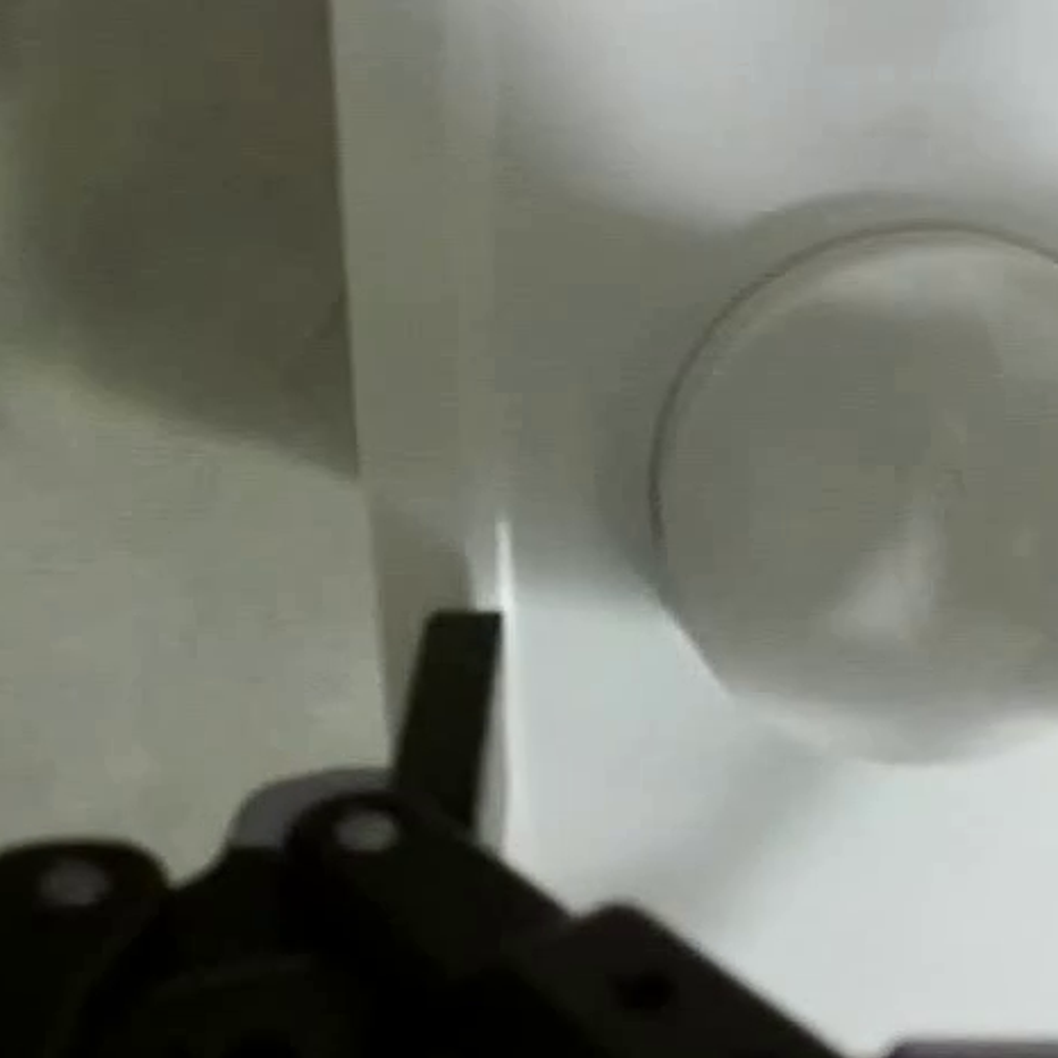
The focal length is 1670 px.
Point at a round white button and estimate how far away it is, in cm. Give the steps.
Position in the image: (927, 430)
Edges: (924, 232), (924, 759)
Span in pixels = 759 - 232 = 527 px
Physical span: about 5.3 cm
Distance from the camera = focal length * physical span / span in pixels = 1670 * 5.3 / 527 = 16.8 cm
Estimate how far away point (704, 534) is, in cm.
16.4
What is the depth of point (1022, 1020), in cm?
19.3
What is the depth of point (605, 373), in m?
0.17
